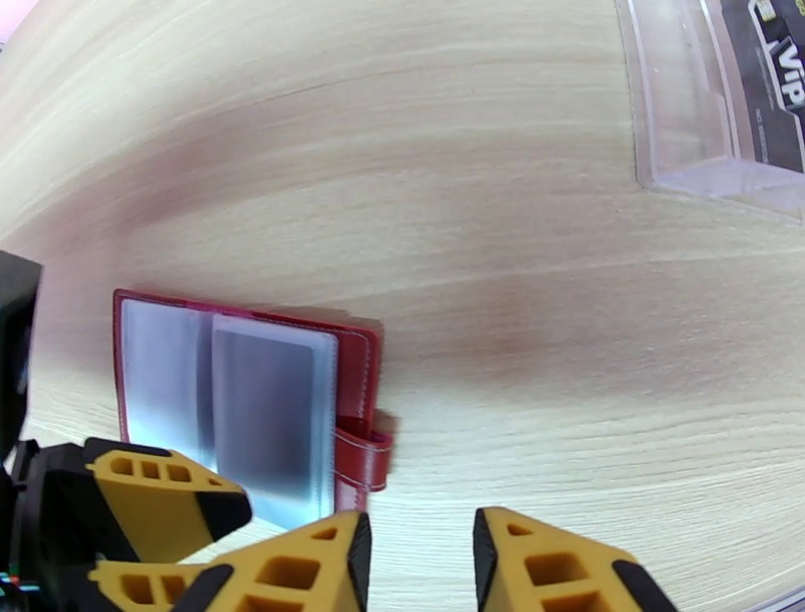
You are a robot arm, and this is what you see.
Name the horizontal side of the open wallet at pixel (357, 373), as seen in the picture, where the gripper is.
right

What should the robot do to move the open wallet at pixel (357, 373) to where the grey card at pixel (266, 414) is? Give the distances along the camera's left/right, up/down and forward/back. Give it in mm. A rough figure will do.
left: 39 / down: 18 / forward: 1

